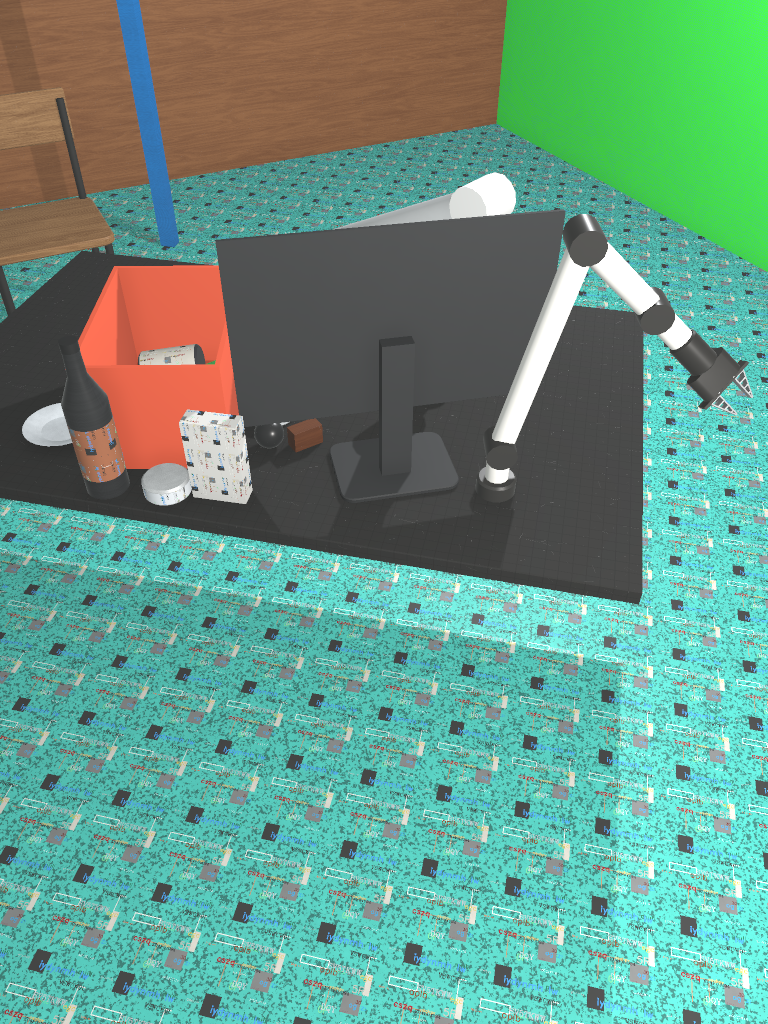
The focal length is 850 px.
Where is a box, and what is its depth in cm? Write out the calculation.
Pixel: (216, 456)
Edge pixels: (186, 460), (247, 452)
Span in the image = √((247 - 186)² + (460 - 452)²) = 62 px
Actual span ≈ 10.9 cm
Depth = focal length · actual span / span in the image = 850 · 10.9 / 62 = 149.4 cm
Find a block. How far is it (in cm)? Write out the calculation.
Pixel: (305, 434)
Edge pixels: (288, 441), (321, 428)
Span in the image = √((321 - 288)² + (441 - 428)²) = 35 px
Actual span ≈ 6.9 cm
Depth = focal length · actual span / span in the image = 850 · 6.9 / 35 = 167.6 cm
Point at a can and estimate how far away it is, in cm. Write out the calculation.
Pixel: (166, 484)
Edge pixels: (143, 488), (189, 480)
Span in the image = √((189 - 143)² + (488 - 480)²) = 47 px
Actual span ≈ 8.1 cm
Depth = focal length · actual span / span in the image = 850 · 8.1 / 47 = 146.5 cm
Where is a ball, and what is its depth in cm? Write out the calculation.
Pixel: (269, 435)
Edge pixels: (254, 435), (283, 435)
Span in the image = 283 - 254 = 29 px
Actual span ≈ 5.4 cm
Depth = focal length · actual span / span in the image = 850 · 5.4 / 29 = 158.3 cm
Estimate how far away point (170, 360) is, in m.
1.694
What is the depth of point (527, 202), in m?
4.399
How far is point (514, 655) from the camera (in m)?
2.203
